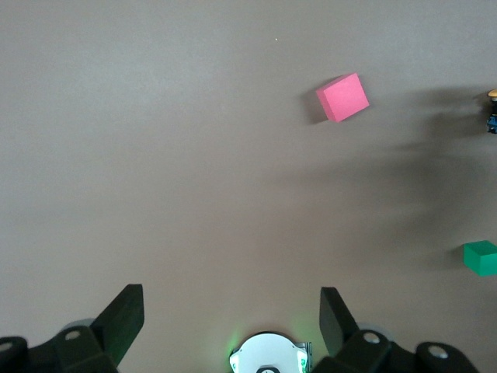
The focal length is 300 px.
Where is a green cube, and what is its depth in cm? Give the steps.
Position in the image: (480, 254)
Edge pixels: (480, 241), (480, 275)
Apparent size = 275 - 241 = 34 px
True size ≈ 7.3 cm
Depth = focal length × true size / apparent size = 300 × 7.3 / 34 = 64.4 cm
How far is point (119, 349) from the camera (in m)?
0.123
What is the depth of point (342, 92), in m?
0.495
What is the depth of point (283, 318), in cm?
70.4
